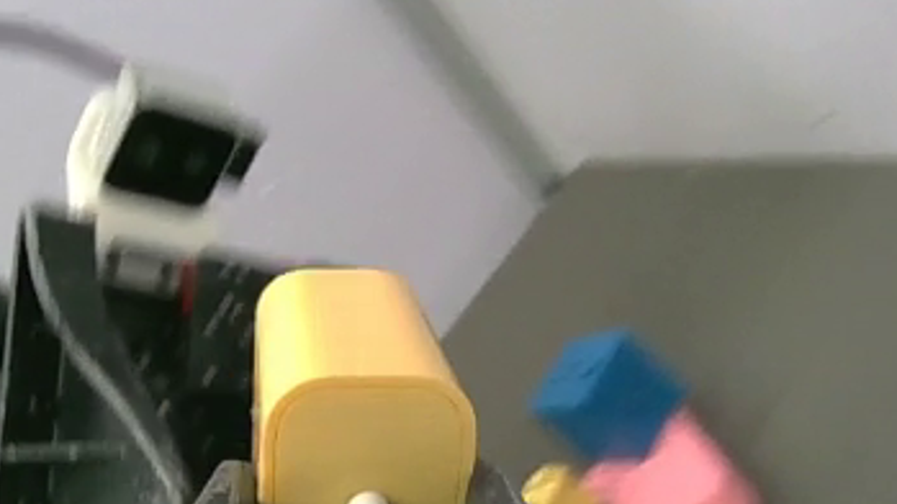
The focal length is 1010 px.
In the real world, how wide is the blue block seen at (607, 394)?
About 7.8 centimetres.
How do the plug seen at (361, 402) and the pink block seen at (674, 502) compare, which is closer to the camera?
The plug.
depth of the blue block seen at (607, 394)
About 60.1 centimetres.
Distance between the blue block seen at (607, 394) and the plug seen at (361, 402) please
About 49.5 centimetres.
